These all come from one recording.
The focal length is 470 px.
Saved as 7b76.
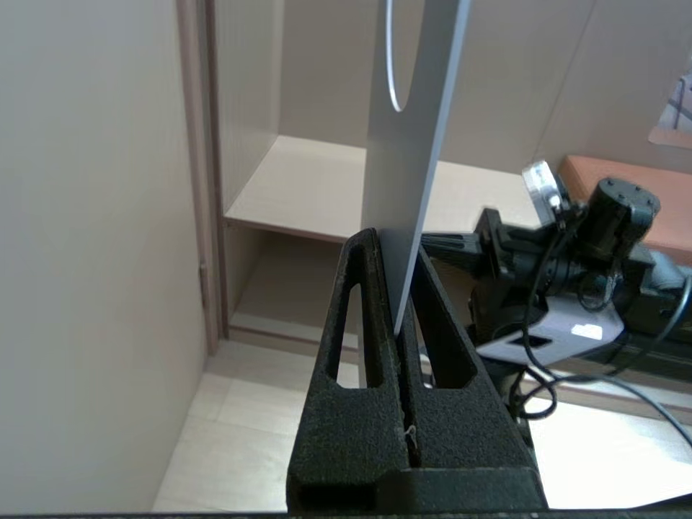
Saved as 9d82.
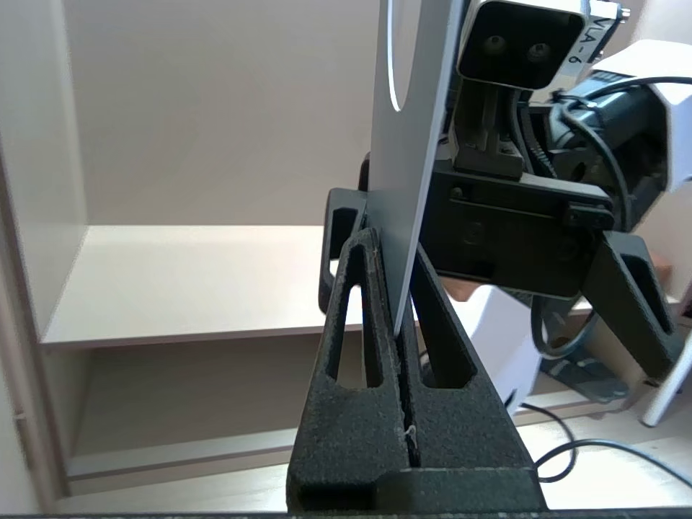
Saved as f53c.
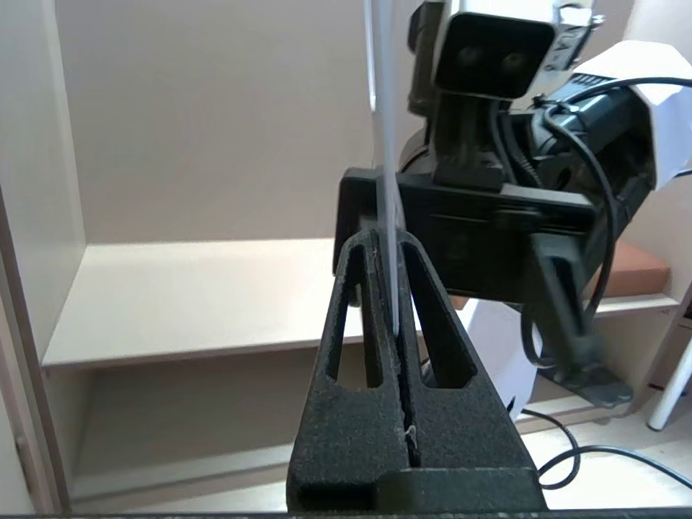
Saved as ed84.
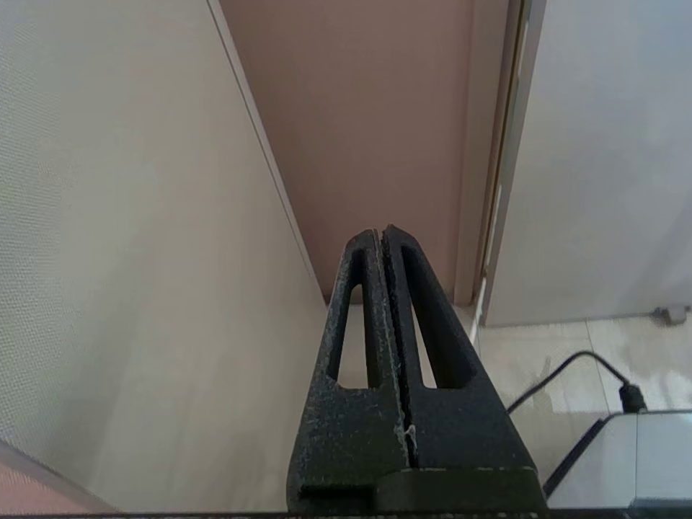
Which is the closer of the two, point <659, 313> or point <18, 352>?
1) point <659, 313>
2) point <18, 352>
2
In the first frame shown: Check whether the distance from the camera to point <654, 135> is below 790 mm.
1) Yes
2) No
2
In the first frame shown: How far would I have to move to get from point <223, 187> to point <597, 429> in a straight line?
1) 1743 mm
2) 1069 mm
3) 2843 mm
2
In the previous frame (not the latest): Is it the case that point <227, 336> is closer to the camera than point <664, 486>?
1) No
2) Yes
2
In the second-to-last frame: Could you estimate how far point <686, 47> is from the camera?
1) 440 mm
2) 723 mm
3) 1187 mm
3
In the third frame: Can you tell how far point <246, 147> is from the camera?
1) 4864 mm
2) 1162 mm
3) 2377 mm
2
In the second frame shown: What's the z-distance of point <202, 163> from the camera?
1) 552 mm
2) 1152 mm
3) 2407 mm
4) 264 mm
2
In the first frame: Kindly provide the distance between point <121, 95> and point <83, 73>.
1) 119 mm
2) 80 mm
2
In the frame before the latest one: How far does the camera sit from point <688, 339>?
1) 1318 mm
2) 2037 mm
1
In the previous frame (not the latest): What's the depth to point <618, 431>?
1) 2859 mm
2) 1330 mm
2
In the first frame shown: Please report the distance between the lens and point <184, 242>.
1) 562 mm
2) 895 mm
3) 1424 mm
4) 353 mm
2
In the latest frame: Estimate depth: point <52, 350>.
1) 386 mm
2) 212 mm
2
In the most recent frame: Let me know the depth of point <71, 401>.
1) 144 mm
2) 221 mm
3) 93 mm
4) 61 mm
2
